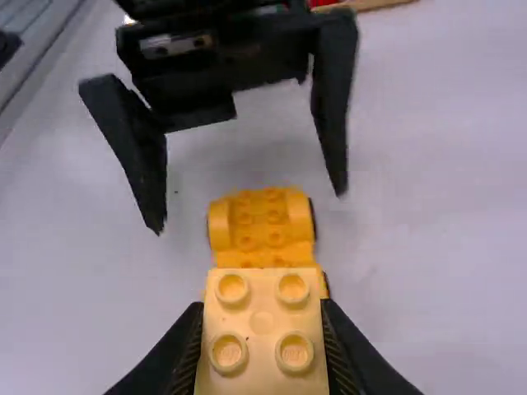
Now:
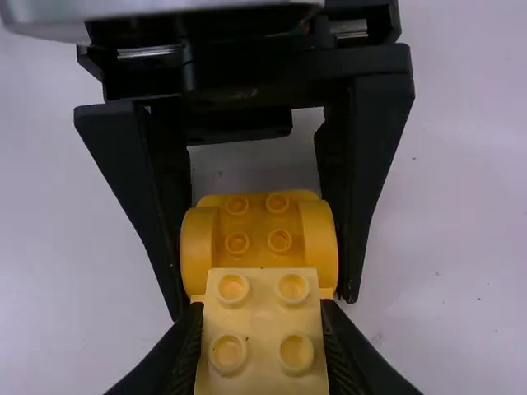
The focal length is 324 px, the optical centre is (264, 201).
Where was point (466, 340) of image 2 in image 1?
[438, 268]
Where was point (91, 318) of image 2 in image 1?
[170, 292]
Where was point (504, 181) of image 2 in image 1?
[449, 167]
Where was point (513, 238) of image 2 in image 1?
[461, 201]
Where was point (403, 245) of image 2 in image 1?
[385, 216]
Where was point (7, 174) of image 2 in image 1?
[93, 211]
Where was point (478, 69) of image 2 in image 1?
[419, 101]
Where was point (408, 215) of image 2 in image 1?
[385, 197]
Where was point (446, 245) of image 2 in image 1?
[415, 212]
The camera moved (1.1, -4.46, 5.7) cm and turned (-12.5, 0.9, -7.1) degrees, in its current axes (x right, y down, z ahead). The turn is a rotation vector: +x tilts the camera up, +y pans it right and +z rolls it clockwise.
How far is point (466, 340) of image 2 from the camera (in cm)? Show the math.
Match in image 1: (438, 268)
Lens distortion: small
Corrected for the turn = (438, 268) rotated by (12.5, -0.9, 7.1) degrees = (422, 216)
Disparity in y = 216 - 340 = -124 px
Pixels from centre = 216 - 201 = 15 px
Depth = (focal length * move down - pixels from centre * move ahead) / disparity = (324 * (-4.46) - 15 * 5.7) / (-124) = (-1445.04 - 85.5) / (-124) = -1530.54 / (-124) = 12.3 cm
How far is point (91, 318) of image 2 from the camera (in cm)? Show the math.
Match in image 1: (170, 292)
Lens distortion: small
Corrected for the turn = (170, 292) rotated by (12.5, -0.9, 7.1) degrees = (162, 207)
Disparity in y = 207 - 318 = -111 px
Pixels from centre = 207 - 201 = 6 px
Depth = (focal length * move down - pixels from centre * move ahead) / disparity = (324 * (-4.46) - 6 * 5.7) / (-111) = (-1445.04 - 34.2) / (-111) = -1479.24 / (-111) = 13.3 cm
